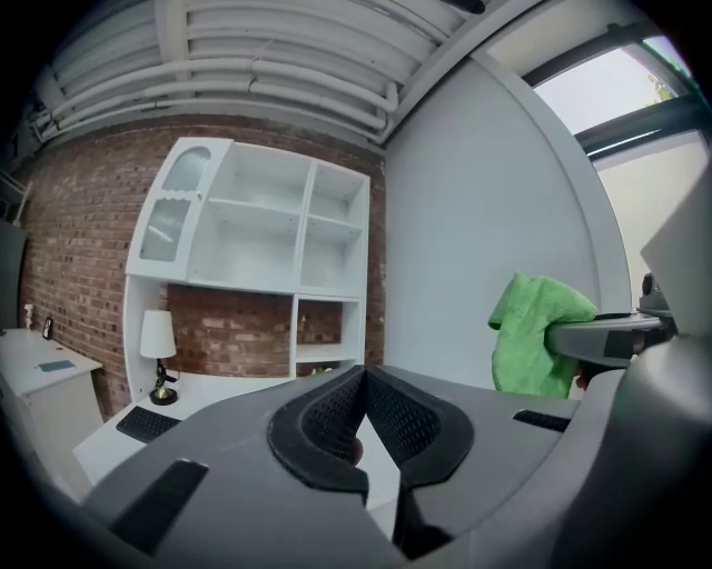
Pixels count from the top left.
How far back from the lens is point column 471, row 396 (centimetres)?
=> approximately 6.0 centimeters
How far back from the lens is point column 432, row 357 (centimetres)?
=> approximately 76.1 centimeters
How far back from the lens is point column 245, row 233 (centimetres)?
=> approximately 75.7 centimeters
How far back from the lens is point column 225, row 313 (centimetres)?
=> approximately 73.0 centimeters
